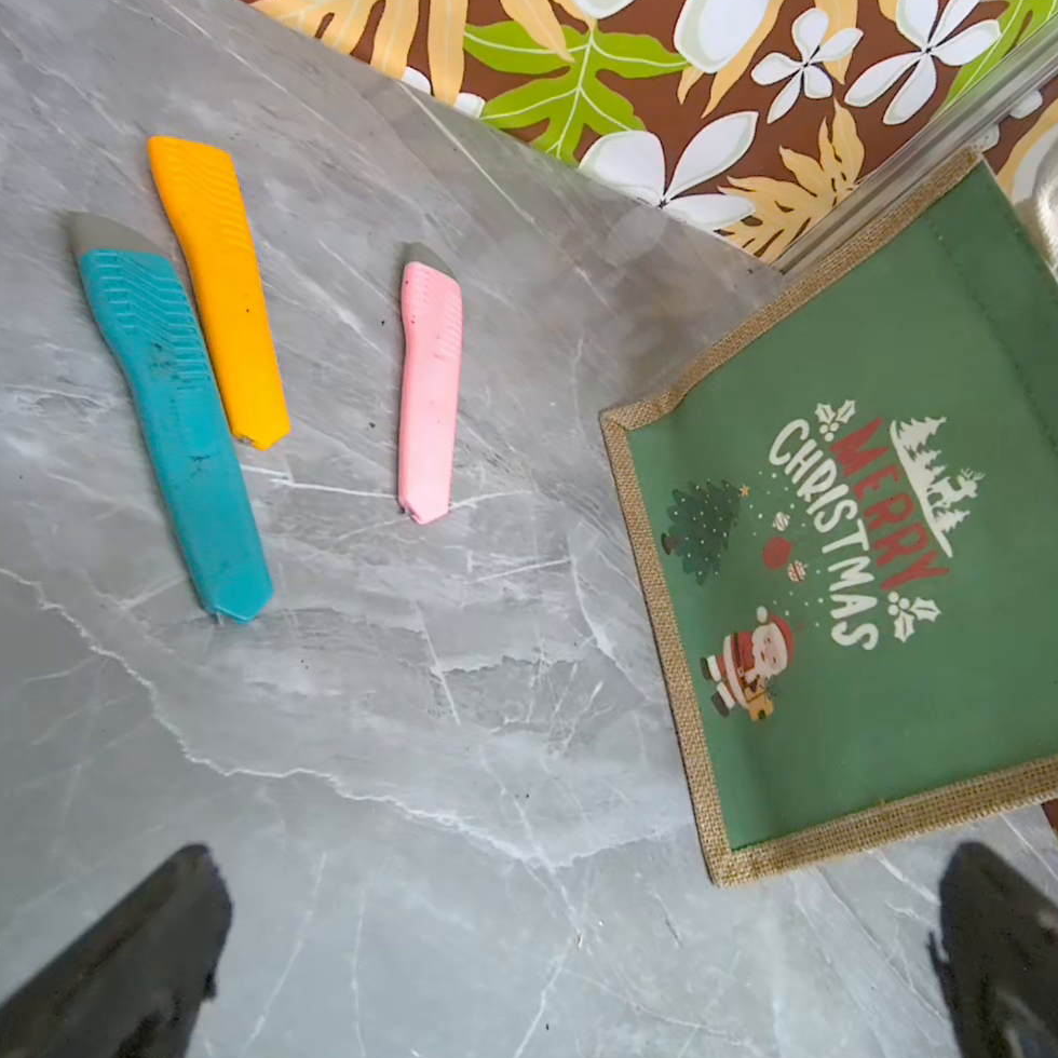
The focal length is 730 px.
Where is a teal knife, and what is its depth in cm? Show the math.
Position in the image: (140, 303)
Endpoints: (109, 220), (256, 615)
Size in pixels = √((256 − 109)² + (615 − 220)²) = 421 px
Physical size ≈ 16.4 cm
Depth = focal length × physical size ÷ size in pixels = 730 × 16.4 ÷ 421 = 28.4 cm
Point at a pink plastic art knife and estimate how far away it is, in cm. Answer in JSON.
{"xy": [428, 285], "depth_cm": 38.4}
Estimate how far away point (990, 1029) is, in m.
0.084
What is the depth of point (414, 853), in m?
0.258
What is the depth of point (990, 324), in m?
0.304
